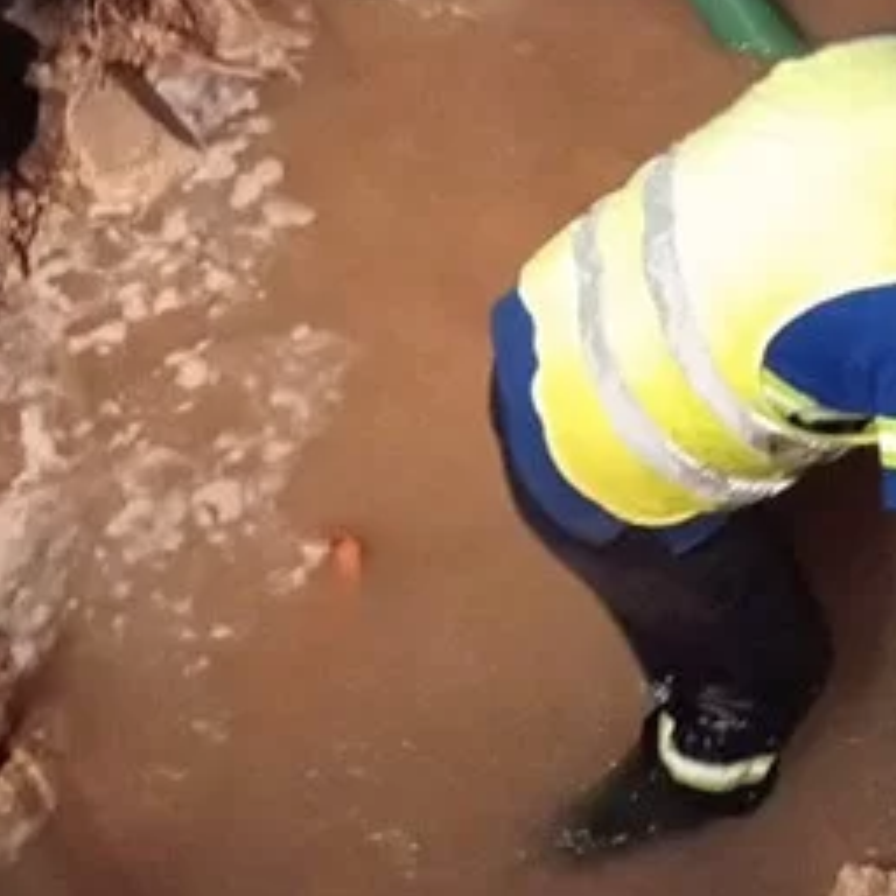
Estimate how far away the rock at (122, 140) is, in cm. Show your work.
Edges: (74, 89), (162, 195)
Real size ≈ 26.6 cm
Size in the image = sqrt((162 - 74)^2 + (195 - 89)^2) = 138 px
Focal length ≈ 2410 px
Distance = focal length * real size / size in the image = 2410 * 26.6 / 138 = 464.5 cm
